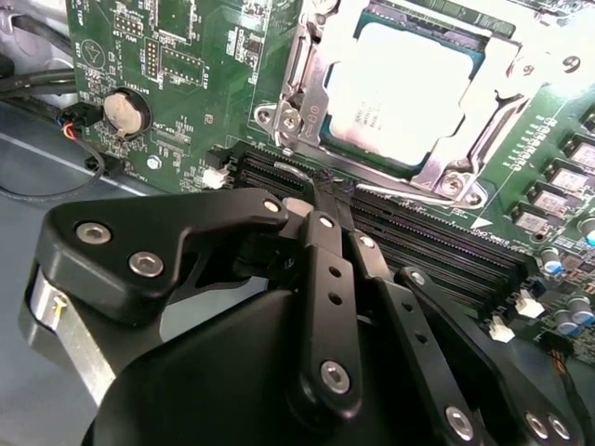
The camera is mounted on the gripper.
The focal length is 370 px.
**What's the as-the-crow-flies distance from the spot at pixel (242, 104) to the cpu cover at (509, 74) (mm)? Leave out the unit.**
100

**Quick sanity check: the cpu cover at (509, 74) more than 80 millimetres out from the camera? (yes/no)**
Yes.

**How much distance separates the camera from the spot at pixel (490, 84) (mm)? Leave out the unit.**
121

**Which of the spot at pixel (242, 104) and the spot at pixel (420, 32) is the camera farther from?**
spot at pixel (242, 104)

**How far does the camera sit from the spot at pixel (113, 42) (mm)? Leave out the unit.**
159

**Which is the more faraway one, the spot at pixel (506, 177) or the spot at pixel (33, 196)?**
spot at pixel (33, 196)

